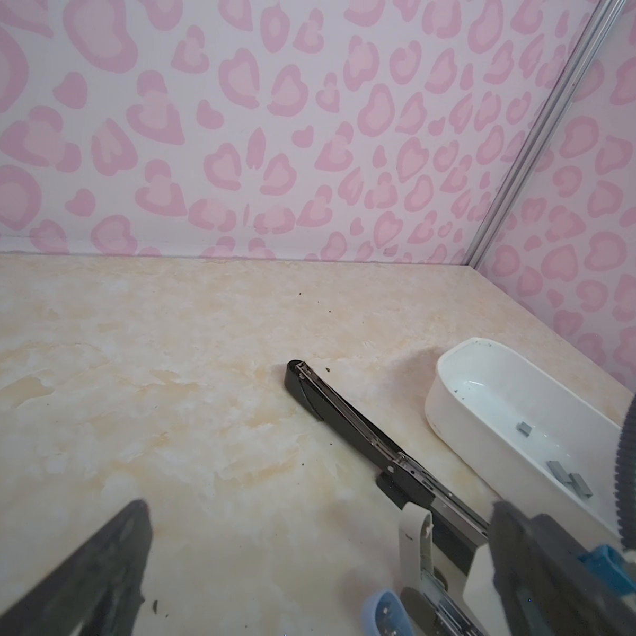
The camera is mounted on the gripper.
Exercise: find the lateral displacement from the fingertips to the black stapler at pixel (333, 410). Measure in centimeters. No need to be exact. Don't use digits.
Right two centimetres.

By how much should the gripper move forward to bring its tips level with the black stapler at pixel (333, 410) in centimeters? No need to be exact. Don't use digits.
Twenty-two centimetres.

